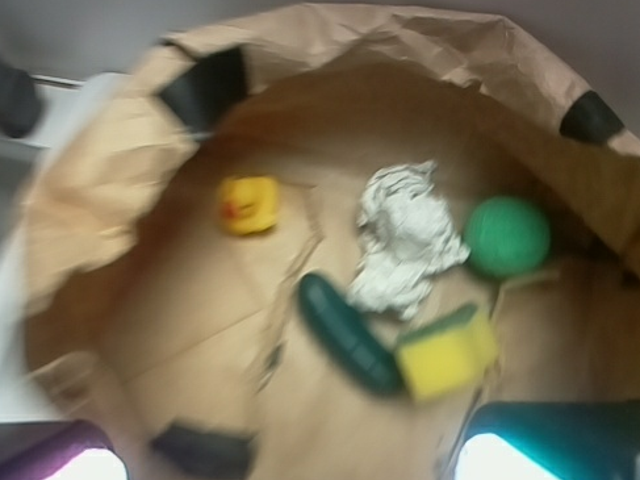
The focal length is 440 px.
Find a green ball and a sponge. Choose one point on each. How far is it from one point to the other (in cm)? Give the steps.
Green ball: pixel (506, 234), depth: about 20.0 cm
Sponge: pixel (444, 354), depth: about 18.1 cm
Gap across the image: about 6.5 cm
Depth gap = 20.0 - 18.1 = 1.9 cm
Distance = sqrt(gap across the image^2 + depth gap^2) = sqrt(6.5^2 + 1.9^2) = 6.8 cm
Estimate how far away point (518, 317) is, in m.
0.22
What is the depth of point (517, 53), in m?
0.16
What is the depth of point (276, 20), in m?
0.18
